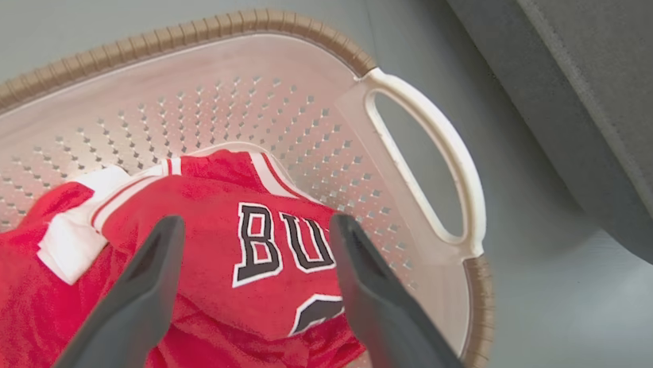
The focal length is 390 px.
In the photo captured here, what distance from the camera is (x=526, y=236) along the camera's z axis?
1.381 ft

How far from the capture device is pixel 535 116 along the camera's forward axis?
386 mm

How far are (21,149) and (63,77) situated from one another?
0.063 metres

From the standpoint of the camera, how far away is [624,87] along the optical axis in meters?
0.296

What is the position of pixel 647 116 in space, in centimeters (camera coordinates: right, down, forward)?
(21.8, -4.6, 29.1)

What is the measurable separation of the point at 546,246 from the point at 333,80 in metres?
0.317

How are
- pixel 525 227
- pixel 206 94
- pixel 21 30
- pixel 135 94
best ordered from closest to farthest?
pixel 135 94
pixel 206 94
pixel 21 30
pixel 525 227

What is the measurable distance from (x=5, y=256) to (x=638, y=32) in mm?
416

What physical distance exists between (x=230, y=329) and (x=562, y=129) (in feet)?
1.074

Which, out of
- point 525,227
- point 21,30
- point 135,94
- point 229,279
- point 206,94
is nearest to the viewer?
point 229,279

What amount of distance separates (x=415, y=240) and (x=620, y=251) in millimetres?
340

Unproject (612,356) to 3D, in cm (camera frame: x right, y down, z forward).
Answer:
(29.5, 18.0, 42.8)

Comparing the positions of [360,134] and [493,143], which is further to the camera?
[493,143]

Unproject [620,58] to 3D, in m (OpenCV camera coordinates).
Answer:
(0.199, -0.085, 0.288)

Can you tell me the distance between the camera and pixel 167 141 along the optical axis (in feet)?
0.931

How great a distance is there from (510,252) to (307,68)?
0.293m

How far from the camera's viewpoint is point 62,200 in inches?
9.03

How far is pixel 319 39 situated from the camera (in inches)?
8.61

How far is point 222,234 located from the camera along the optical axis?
0.186 m

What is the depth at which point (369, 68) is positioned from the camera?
8.61 inches

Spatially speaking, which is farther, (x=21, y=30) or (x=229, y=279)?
(x=21, y=30)

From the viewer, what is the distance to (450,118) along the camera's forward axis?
42.8 cm
